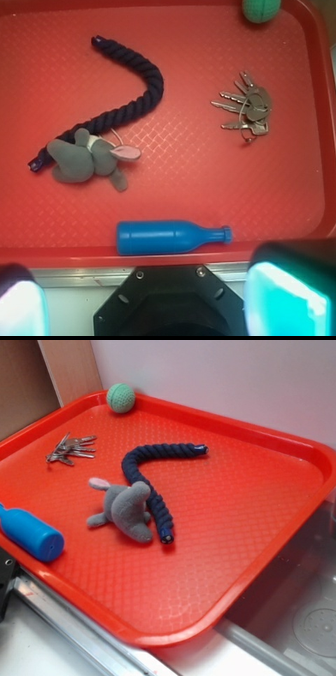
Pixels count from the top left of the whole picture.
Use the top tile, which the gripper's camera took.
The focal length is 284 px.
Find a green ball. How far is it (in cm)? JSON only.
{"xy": [261, 2], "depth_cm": 28.6}
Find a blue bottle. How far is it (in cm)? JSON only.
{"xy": [169, 237], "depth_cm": 26.9}
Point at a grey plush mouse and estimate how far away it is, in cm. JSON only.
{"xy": [82, 159], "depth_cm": 27.7}
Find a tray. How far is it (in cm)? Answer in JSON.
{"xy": [15, 60], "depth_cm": 30.6}
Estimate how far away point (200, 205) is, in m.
0.299
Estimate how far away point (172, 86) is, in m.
0.308
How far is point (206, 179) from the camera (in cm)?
30.1
